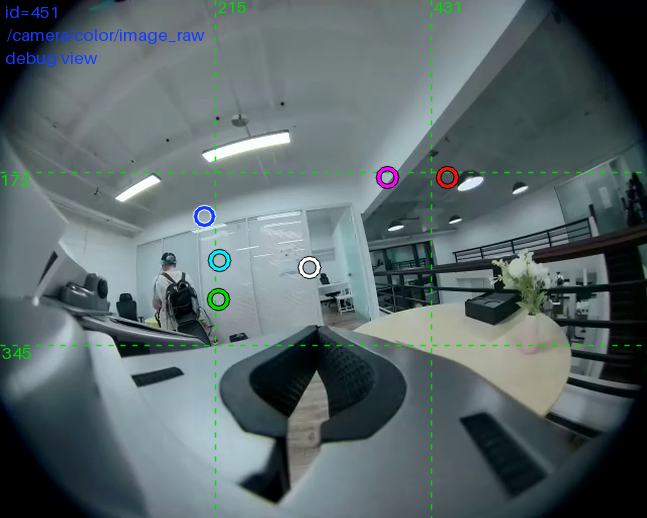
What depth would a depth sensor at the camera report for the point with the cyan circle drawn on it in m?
around 2.59 m
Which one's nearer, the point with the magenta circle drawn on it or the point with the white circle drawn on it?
the point with the magenta circle drawn on it
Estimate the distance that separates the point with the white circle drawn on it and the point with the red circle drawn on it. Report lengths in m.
around 4.82 m
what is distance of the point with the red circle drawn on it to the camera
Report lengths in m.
around 3.52 m
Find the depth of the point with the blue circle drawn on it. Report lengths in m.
around 2.64 m
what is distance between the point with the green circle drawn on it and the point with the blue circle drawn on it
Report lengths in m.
around 1.71 m
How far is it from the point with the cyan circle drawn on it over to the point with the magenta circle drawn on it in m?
around 3.11 m
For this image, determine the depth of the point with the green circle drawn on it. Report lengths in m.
around 2.50 m
